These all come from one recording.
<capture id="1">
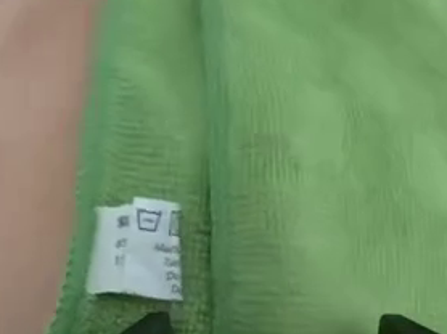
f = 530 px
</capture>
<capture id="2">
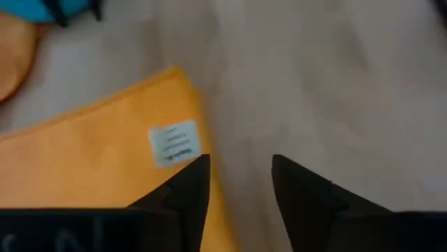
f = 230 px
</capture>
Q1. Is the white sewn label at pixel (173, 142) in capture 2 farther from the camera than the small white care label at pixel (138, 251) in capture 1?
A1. Yes

